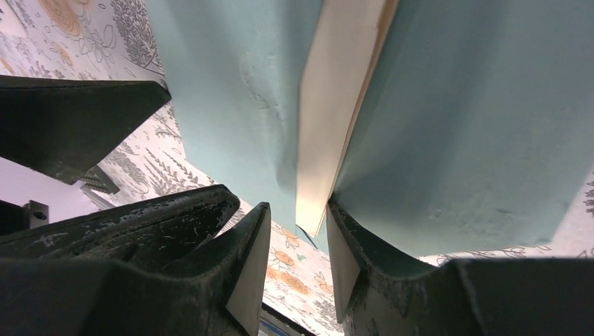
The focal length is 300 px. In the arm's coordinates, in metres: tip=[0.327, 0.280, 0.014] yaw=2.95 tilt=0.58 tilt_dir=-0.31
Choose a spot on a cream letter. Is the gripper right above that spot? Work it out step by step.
Cream letter: pixel (329, 105)
Where the gripper would land: (307, 196)
Offset right in the picture ≈ 0.010 m
Offset up in the picture ≈ 0.060 m
Picture right, in the arm's axes = (cos(yaw), sin(yaw)) = (cos(2.95), sin(2.95)) = (-0.982, 0.190)
Picture up, in the arm's axes = (-sin(yaw), cos(yaw)) = (-0.190, -0.982)
Move = offset right * picture right + offset up * picture up = 0.010 * (-0.982, 0.190) + 0.060 * (-0.190, -0.982) = (-0.021, -0.057) m
Target = tip + move = (0.327, 0.280) + (-0.021, -0.057) = (0.306, 0.223) m
Length of the move = sqrt((-0.021)^2 + (-0.057)^2) = 0.061 m
Lined up (within 0.02 m)? 0.061 >= 0.02, so no
